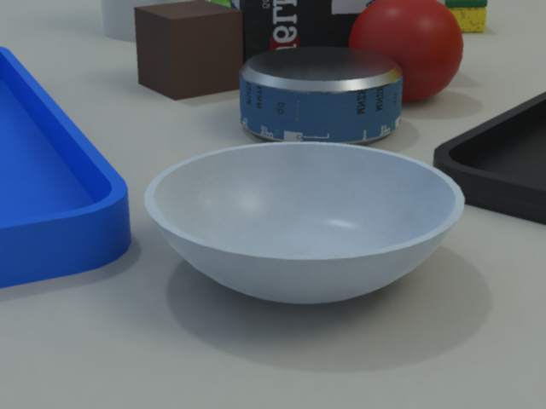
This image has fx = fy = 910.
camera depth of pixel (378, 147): 45.7 centimetres
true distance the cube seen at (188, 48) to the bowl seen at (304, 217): 20.8 centimetres
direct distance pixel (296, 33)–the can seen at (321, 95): 12.6 centimetres
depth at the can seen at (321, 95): 44.0 centimetres
